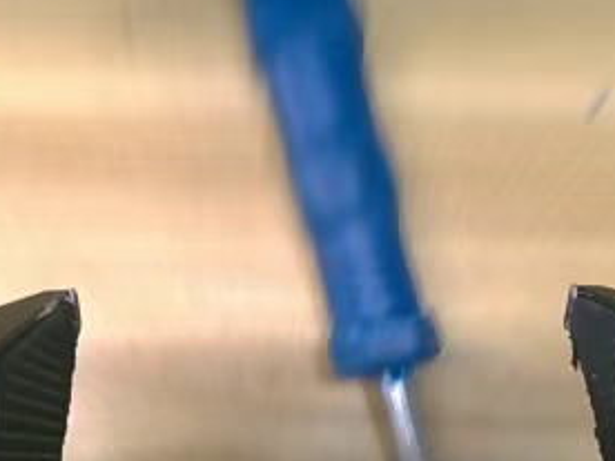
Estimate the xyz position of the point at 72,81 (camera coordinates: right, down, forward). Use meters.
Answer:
(-0.043, -0.027, 0.159)

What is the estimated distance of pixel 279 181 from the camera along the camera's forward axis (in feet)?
0.519

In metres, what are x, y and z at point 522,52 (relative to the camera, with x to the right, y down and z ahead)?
(0.040, -0.033, 0.166)

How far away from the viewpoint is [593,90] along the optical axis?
0.166 meters

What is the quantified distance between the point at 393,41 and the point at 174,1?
0.041 m

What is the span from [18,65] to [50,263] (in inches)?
1.49

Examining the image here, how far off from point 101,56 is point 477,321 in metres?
0.083

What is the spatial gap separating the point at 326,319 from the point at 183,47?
5.6cm

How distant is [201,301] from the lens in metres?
0.153

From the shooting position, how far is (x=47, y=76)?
0.523 feet

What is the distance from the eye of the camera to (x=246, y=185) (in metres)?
0.158

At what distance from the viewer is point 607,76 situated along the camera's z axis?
16.7 centimetres

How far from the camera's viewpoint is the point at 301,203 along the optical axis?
0.155 metres

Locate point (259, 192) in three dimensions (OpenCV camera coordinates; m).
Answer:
(-0.009, -0.007, 0.158)

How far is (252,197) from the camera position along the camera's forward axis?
6.20 inches

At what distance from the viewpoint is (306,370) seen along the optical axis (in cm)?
15.2

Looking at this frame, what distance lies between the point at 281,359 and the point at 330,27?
5.9 centimetres

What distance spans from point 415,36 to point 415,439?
7.3 centimetres
